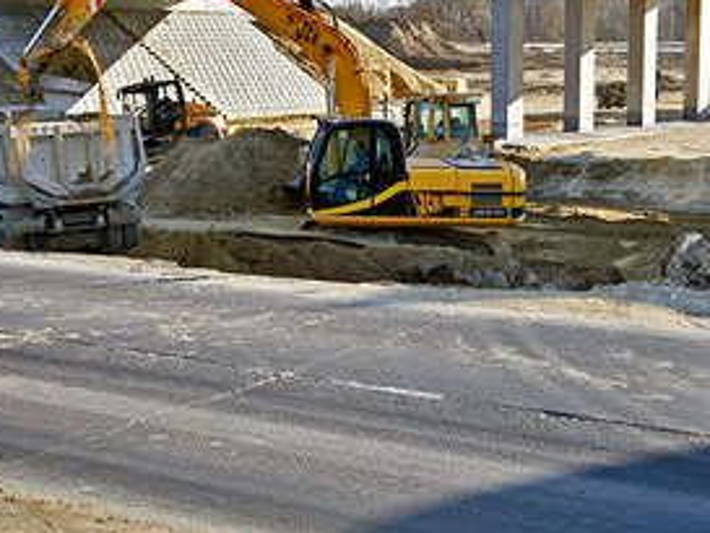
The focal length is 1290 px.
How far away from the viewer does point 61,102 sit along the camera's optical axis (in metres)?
40.9

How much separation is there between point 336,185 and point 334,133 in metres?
0.83

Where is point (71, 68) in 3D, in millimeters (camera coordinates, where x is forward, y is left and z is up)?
(42482, 9155, 6411)

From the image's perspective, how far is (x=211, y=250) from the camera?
21675 mm

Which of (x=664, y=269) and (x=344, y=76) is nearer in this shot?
(x=664, y=269)

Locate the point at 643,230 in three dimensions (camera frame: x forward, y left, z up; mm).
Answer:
(24896, -5648, 713)

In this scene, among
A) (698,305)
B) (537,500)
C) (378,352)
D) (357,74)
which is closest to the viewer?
(537,500)

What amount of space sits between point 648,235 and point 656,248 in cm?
203

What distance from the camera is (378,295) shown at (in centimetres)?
1541

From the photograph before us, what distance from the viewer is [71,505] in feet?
28.2

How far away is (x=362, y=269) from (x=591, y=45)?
23.0m

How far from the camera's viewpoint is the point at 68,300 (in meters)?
15.2

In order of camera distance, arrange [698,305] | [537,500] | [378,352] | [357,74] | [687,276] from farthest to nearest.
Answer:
[357,74] → [687,276] → [698,305] → [378,352] → [537,500]

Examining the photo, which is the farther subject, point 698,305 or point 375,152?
point 375,152

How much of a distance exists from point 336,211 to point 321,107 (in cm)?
3277

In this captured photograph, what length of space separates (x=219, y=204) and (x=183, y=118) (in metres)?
8.12

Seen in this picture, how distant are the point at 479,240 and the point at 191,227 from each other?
5841 millimetres

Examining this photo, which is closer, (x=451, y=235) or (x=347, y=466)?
(x=347, y=466)

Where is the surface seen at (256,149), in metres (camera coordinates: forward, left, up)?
(28.31, 2.14, 2.55)

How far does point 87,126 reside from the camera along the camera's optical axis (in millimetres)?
20590

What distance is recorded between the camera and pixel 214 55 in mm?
50877

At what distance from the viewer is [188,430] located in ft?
33.3

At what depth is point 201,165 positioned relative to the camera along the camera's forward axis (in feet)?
91.3
